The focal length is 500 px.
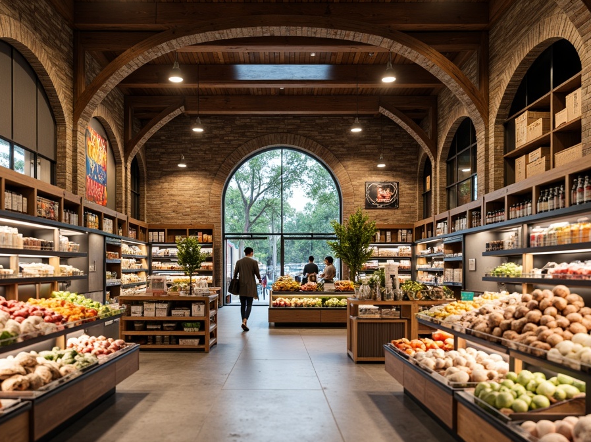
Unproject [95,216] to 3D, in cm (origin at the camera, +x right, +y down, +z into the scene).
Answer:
(-422, -9, 1047)

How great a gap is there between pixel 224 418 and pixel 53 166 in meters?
6.65

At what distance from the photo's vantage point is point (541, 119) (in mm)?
7785

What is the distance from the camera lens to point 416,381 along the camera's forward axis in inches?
186

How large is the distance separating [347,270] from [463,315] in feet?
32.6

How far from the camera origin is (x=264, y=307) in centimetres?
1634

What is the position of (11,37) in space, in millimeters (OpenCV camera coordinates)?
(-4033, -2608, 7052)

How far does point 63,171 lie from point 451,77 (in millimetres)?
7406

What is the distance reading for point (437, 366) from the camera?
4.57 m

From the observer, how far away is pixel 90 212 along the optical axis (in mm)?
10294

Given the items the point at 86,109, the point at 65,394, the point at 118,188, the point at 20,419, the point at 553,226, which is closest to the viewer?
the point at 20,419

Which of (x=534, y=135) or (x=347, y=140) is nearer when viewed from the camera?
(x=534, y=135)

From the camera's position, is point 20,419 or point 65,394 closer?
point 20,419

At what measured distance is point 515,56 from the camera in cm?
847

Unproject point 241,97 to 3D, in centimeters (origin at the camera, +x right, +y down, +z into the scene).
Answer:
(-153, -346, 1414)

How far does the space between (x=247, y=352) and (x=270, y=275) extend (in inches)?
329

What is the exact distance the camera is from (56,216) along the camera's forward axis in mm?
8229

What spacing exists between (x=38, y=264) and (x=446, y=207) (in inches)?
393

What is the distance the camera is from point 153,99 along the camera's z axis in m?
13.6

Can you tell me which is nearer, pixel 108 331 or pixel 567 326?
pixel 567 326

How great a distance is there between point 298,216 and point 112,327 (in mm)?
9340

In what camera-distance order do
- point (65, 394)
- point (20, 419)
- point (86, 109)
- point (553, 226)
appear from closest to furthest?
point (20, 419), point (65, 394), point (553, 226), point (86, 109)

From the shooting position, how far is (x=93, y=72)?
10467 mm
